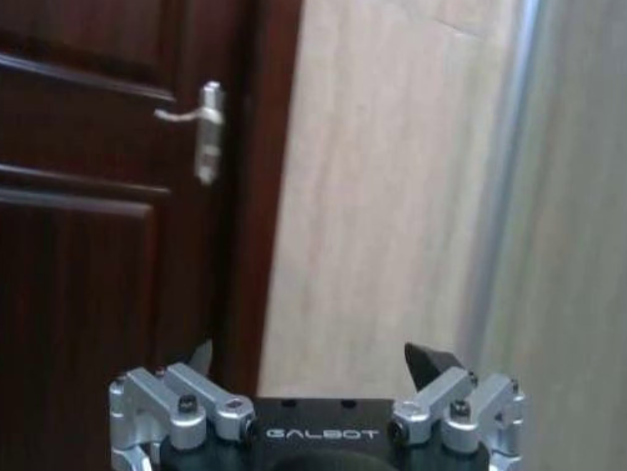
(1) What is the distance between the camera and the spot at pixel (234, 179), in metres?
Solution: 0.794
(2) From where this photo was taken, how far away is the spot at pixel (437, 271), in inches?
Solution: 38.0
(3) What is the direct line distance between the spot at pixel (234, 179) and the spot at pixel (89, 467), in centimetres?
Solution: 55.3
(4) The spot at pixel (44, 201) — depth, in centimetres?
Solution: 71.0
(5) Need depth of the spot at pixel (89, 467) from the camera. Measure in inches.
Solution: 33.0
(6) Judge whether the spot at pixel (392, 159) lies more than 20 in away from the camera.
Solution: Yes.
